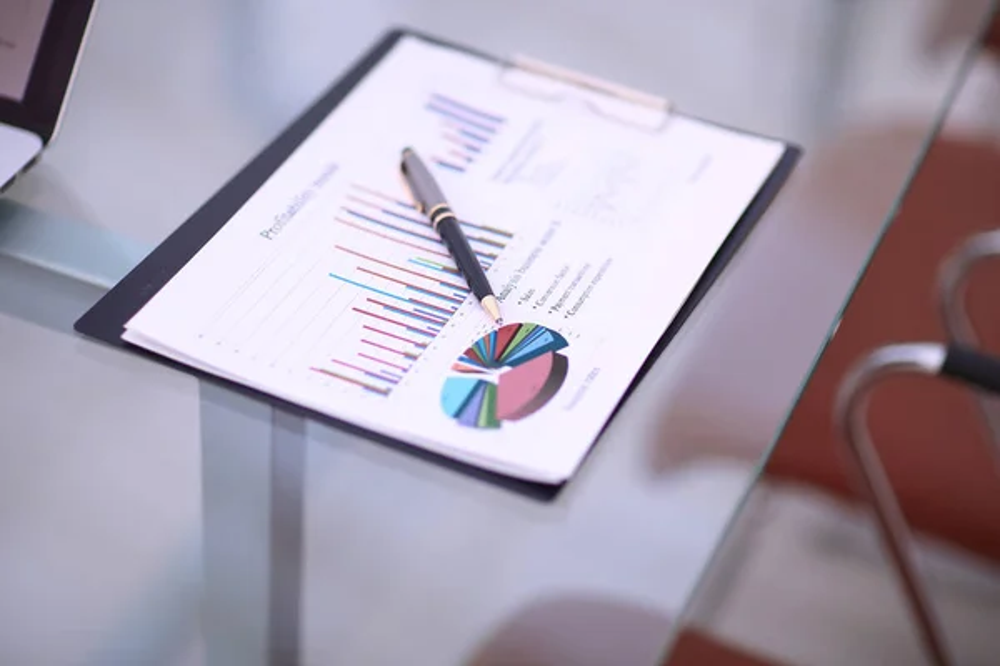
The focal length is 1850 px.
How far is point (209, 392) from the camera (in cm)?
85.5
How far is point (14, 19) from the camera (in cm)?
94.2
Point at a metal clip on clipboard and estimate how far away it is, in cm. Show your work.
Position in the image: (585, 92)
Opposite edges: (500, 69), (669, 119)
Size in pixels = sqrt((669 - 500)^2 + (119 - 69)^2) = 176 px
Physical size ≈ 9.8 cm
Depth = focal length * physical size / size in pixels = 1850 * 9.8 / 176 = 103.0 cm
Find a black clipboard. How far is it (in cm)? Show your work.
Position in the image: (264, 168)
Opposite edges: (79, 323), (734, 253)
Size in pixels = sqrt((734 - 79)^2 + (323 - 253)^2) = 659 px
Physical size ≈ 32.6 cm
Depth = focal length * physical size / size in pixels = 1850 * 32.6 / 659 = 91.5 cm
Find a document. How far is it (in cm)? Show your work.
Position in the image: (400, 287)
Opposite edges: (125, 337), (780, 157)
Size in pixels = sqrt((780 - 125)^2 + (337 - 157)^2) = 679 px
Physical size ≈ 33.4 cm
Depth = focal length * physical size / size in pixels = 1850 * 33.4 / 679 = 91.0 cm
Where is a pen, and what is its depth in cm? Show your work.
Position in the image: (449, 230)
Opposite edges: (404, 149), (500, 323)
Size in pixels = sqrt((500 - 404)^2 + (323 - 149)^2) = 199 px
Physical size ≈ 10.0 cm
Depth = focal length * physical size / size in pixels = 1850 * 10.0 / 199 = 93.0 cm
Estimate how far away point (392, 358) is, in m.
0.855
